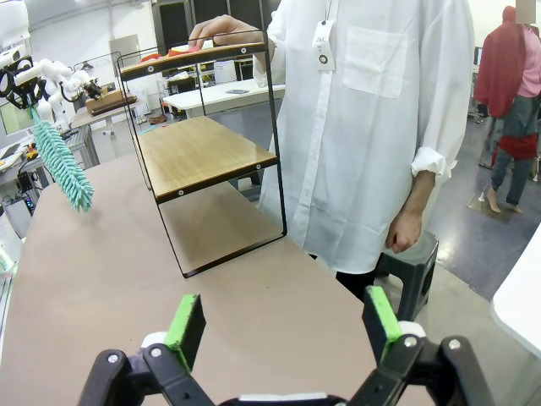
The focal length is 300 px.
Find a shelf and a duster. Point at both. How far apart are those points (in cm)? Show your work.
Shelf: pixel (204, 152), depth ≈ 54.2 cm
Duster: pixel (63, 165), depth ≈ 62.4 cm
Gap across the image ≈ 38.9 cm
Depth gap = 62.4 - 54.2 = 8.2 cm
Straight-line distance = sqrt(gap across the image^2 + depth gap^2) = sqrt(38.9^2 + 8.2^2) = 39.8 cm
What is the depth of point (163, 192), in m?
0.421
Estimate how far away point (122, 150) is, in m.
2.448
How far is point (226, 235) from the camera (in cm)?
59.5
